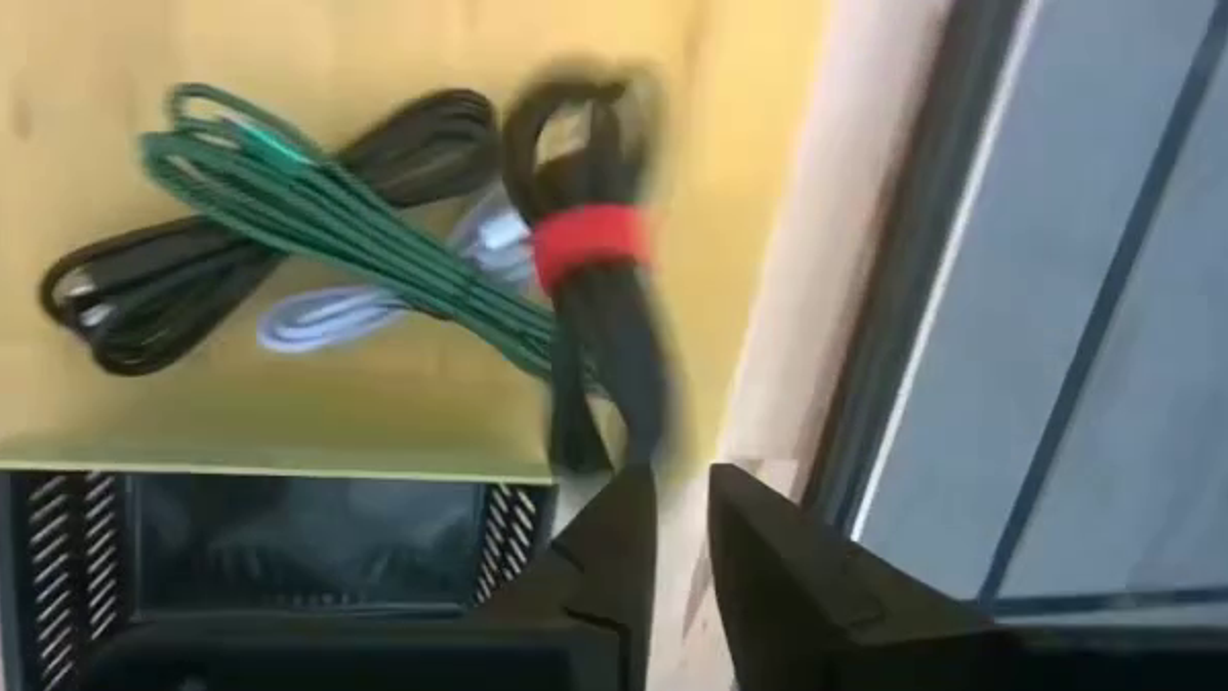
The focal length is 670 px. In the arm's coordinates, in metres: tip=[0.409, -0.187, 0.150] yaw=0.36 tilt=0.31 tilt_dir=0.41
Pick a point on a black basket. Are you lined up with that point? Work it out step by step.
Black basket: pixel (91, 577)
Where the gripper would land: (532, 300)
Error right in the image ≈ -0.149 m
Error up in the image ≈ -0.080 m
Image right, in the arm's axes = (cos(yaw), sin(yaw)) = (cos(0.36), sin(0.36)) = (0.936, 0.352)
Image up, in the arm's axes = (-sin(yaw), cos(yaw)) = (-0.352, 0.936)
Move = error right × image right + error up × image up = -0.149 × (0.936, 0.352) + (-0.080) × (-0.352, 0.936) = (-0.111, -0.127) m
Goal = tip + move = (0.409, -0.187) + (-0.111, -0.127) = (0.298, -0.314) m
Distance to move = √((-0.111)² + (-0.127)²) = 0.169 m
Lined up (within 0.02 m)? 0.169 ≥ 0.02, so no
